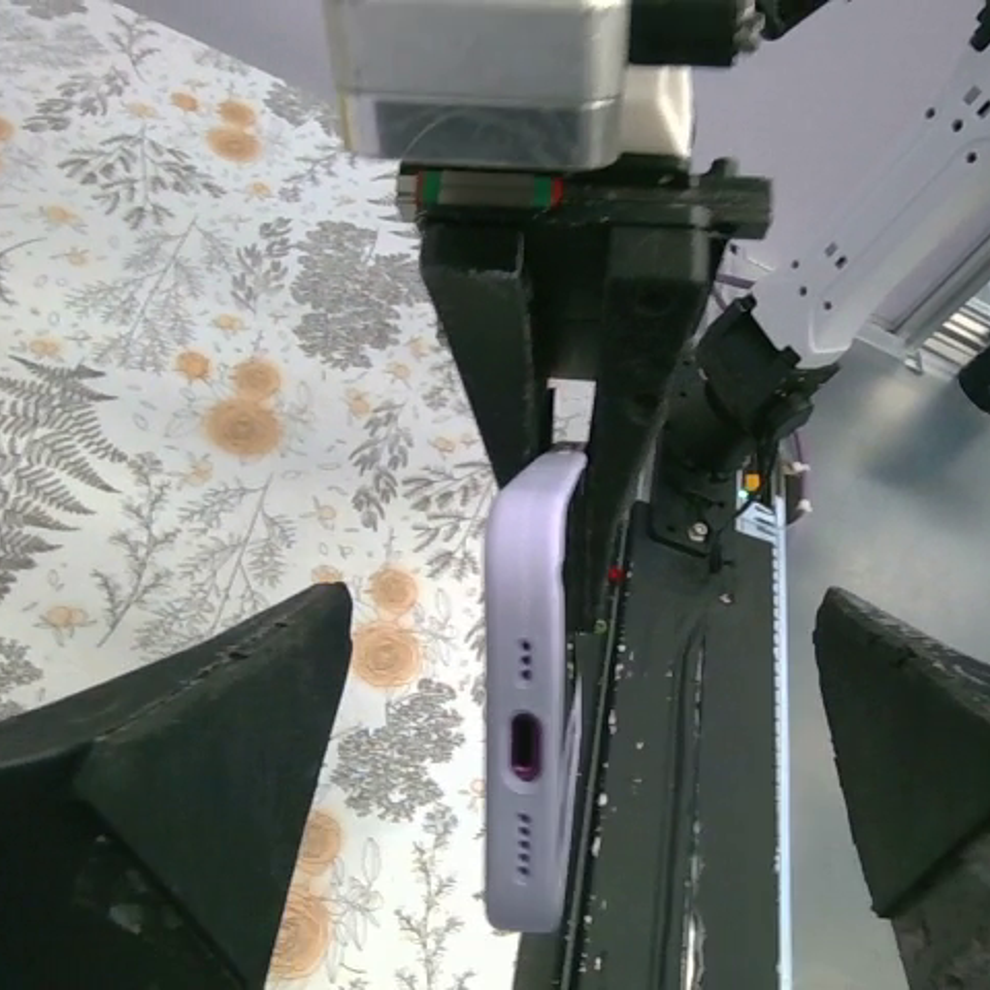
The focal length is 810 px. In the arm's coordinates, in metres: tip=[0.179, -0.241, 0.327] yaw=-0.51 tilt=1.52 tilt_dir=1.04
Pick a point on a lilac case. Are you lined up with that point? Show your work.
Lilac case: at (531, 720)
Where the gripper would land if lowered vertically: (332, 911)
Gap right in the picture ~ -0.010 m (as if seen from straight overhead; perspective puts the point's pixel right of the landing spot)
Gap up in the picture ~ -0.026 m (as if seen from straight overhead; perspective puts the point's pixel above the landing spot)
Picture right, in the arm's axes = (cos(yaw), sin(yaw)) = (cos(-0.51), sin(-0.51)) = (0.873, -0.488)
Picture up, in the arm's axes = (-sin(yaw), cos(yaw)) = (0.488, 0.873)
Move = gap right * picture right + gap up * picture up = -0.010 * (0.873, -0.488) + (-0.026) * (0.488, 0.873) = (-0.021, -0.018) m
Target = tip + move = (0.179, -0.241) + (-0.021, -0.018) = (0.158, -0.259) m
Distance to move = sqrt((-0.021)**2 + (-0.018)**2) = 0.028 m
Lined up (within 0.02 m)? 0.028 >= 0.02, so no
